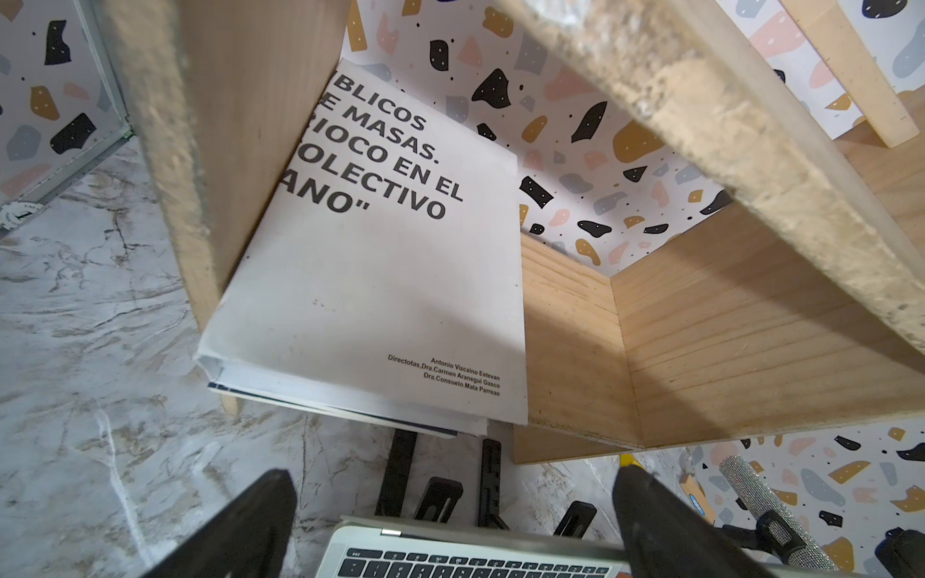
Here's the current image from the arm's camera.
how far sideways is the white book at x=367, y=320 from the tool tip

left: 43 mm

Need depth of the white book at x=367, y=320 from the camera.

157 mm

How much up or down, in gripper terms, separates the jaws' aim from the white book at x=367, y=320?

up: 10 mm

